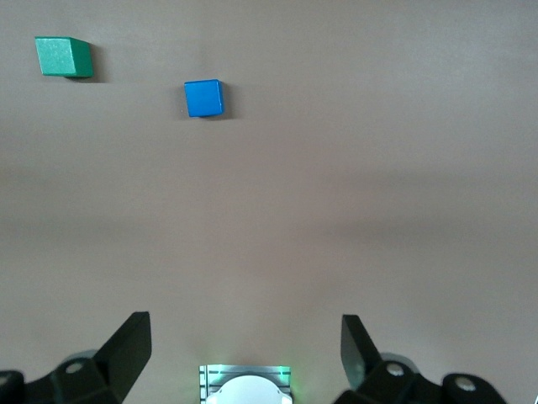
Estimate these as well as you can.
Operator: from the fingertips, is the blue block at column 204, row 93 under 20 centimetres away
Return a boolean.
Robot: False
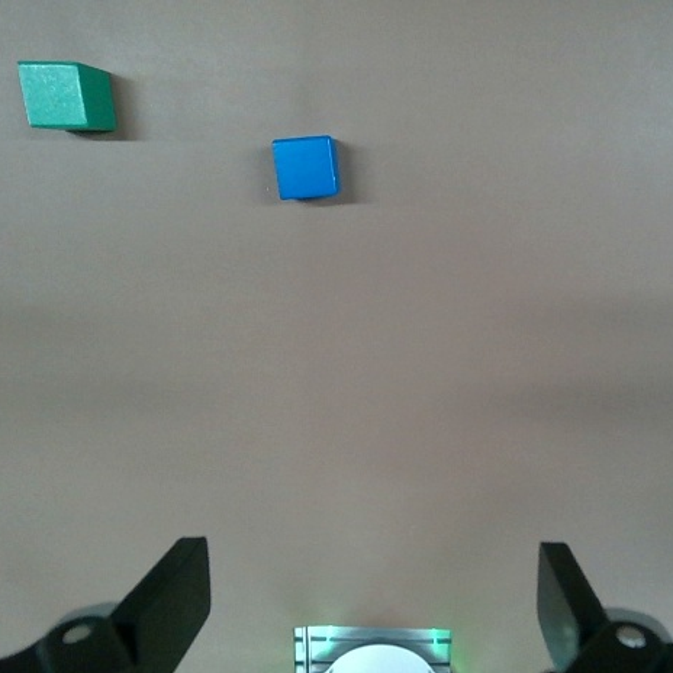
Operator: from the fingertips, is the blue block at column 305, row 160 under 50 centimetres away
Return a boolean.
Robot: True
